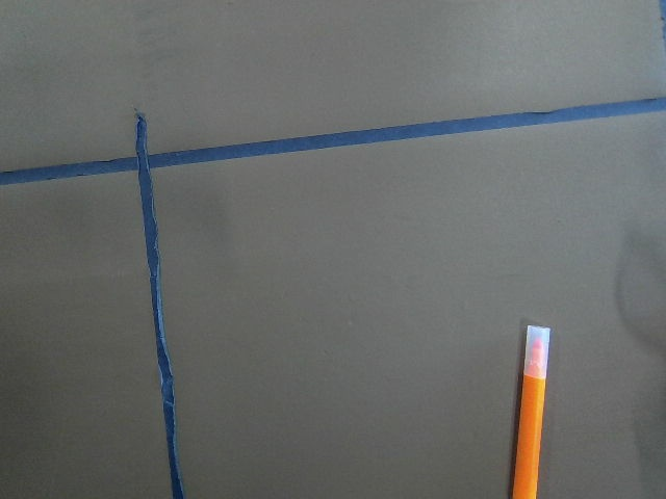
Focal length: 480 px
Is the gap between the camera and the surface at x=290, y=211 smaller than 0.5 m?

Yes

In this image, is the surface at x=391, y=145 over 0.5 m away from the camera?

No

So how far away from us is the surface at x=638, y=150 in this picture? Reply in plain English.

Seen from the camera, the surface at x=638, y=150 lies at a depth of 0.358 m.

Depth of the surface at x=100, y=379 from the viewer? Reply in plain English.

The surface at x=100, y=379 appears at a camera distance of 0.360 m.

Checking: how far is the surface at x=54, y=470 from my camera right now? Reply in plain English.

The z-distance from the camera to the surface at x=54, y=470 is 0.359 m.

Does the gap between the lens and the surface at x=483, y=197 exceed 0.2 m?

Yes

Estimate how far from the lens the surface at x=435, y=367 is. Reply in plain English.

In this image, the depth of the surface at x=435, y=367 is roughly 0.358 m.

